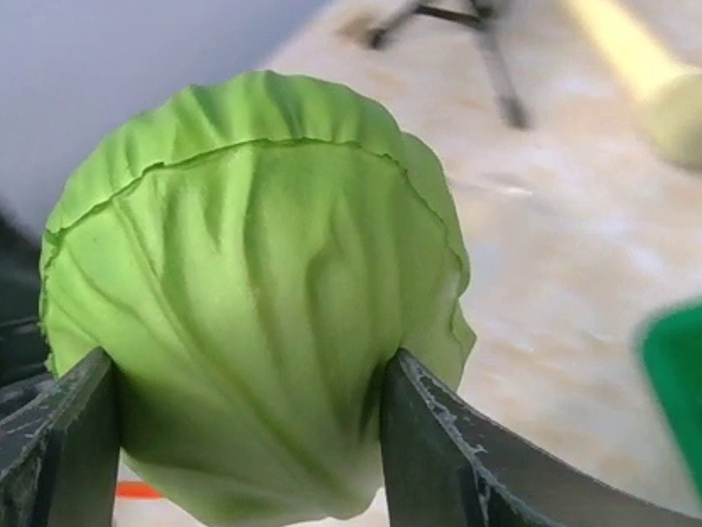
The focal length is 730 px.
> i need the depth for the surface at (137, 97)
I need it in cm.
73.8
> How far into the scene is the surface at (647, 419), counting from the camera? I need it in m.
0.374
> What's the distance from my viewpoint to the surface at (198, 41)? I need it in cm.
74.5
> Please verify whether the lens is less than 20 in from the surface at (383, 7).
no
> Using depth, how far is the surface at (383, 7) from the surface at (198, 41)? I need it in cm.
19.8
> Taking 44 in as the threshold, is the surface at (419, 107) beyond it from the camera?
no
